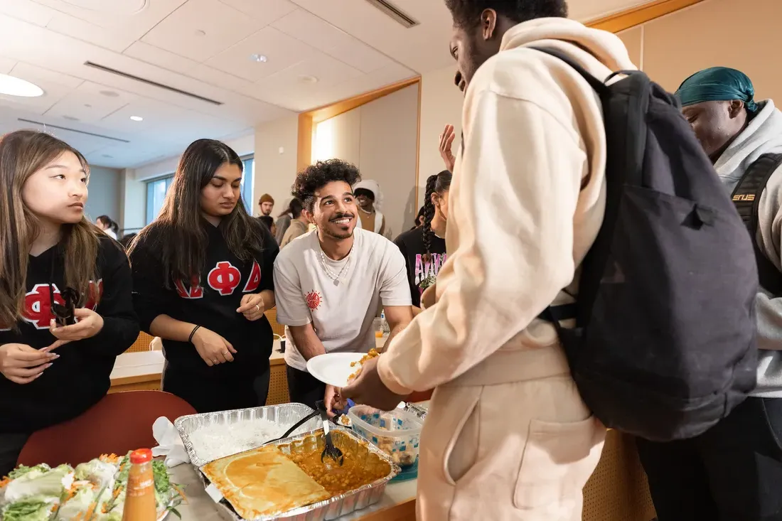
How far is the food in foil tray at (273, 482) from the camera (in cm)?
96.3
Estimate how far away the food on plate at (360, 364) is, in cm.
138.6
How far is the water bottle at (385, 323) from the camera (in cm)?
197.1
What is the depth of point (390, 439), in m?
1.177
